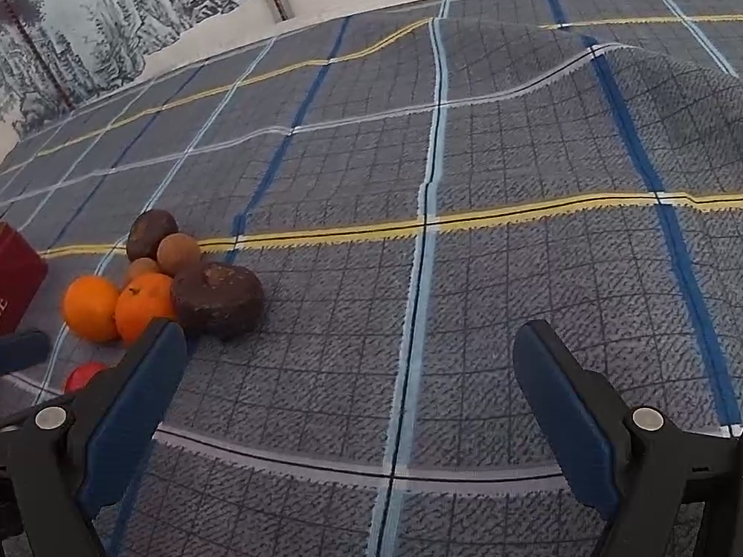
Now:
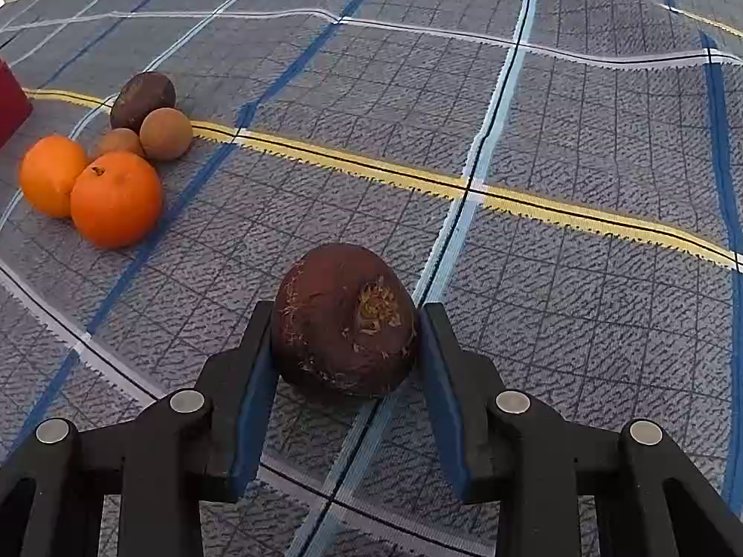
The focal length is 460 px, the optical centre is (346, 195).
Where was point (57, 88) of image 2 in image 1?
[67, 244]
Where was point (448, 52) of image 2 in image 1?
[385, 130]
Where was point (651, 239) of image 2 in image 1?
[577, 207]
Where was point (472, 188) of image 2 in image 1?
[428, 222]
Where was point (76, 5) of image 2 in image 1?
[57, 172]
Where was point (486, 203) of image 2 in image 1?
[441, 229]
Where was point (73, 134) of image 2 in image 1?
[97, 274]
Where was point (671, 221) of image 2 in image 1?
[590, 189]
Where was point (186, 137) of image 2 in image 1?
[196, 253]
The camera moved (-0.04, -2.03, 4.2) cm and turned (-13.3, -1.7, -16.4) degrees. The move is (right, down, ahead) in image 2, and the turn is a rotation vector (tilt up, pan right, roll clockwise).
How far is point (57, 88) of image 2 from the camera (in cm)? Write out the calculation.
Match in image 1: (67, 244)
Lens distortion: too large to triangulate
Depth by eye ≈ 27.5 cm
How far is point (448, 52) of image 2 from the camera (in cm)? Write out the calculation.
Match in image 1: (385, 130)
Lens distortion: too large to triangulate
Depth by eye ≈ 22.0 cm
